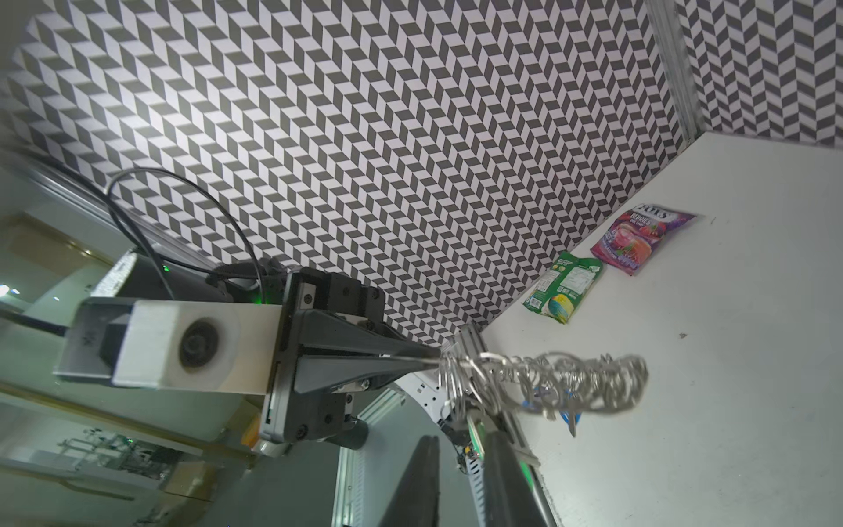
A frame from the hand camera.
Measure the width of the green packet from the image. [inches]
4.1
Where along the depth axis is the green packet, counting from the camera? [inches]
26.1
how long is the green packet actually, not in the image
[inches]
6.0
